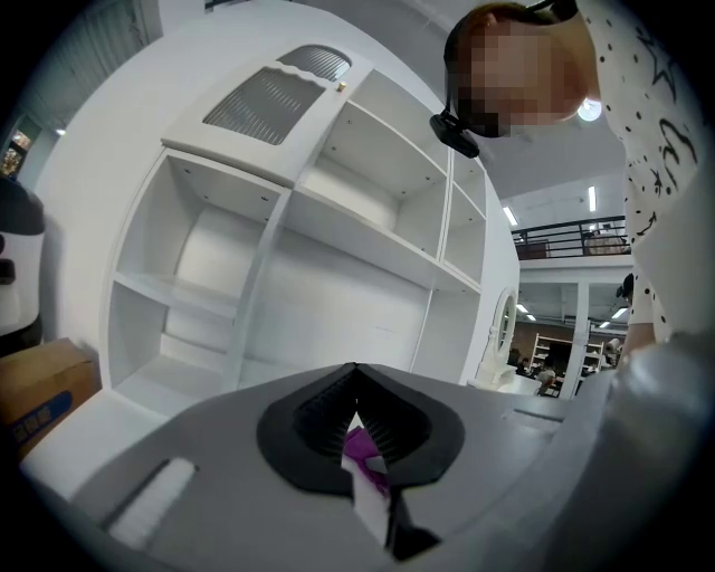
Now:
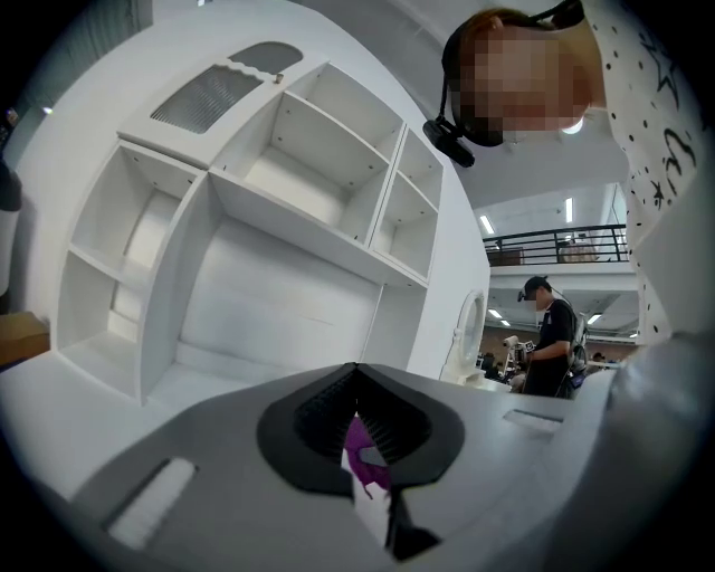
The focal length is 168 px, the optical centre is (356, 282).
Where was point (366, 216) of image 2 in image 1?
[431, 229]
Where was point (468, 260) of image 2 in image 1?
[503, 259]
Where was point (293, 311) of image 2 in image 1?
[354, 320]
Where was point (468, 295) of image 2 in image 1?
[502, 293]
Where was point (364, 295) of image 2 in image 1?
[415, 300]
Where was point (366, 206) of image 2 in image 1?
[428, 218]
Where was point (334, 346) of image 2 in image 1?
[389, 351]
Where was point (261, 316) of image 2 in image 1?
[326, 327]
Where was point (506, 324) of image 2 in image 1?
[532, 319]
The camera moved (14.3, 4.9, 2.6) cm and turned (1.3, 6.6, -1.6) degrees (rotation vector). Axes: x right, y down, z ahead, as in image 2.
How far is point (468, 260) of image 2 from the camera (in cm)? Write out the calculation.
In image 1: (503, 259)
Lens distortion: too large to triangulate
Depth ≈ 138.7 cm
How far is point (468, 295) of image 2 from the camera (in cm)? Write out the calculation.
In image 1: (502, 293)
Lens distortion: too large to triangulate
Depth ≈ 138.0 cm
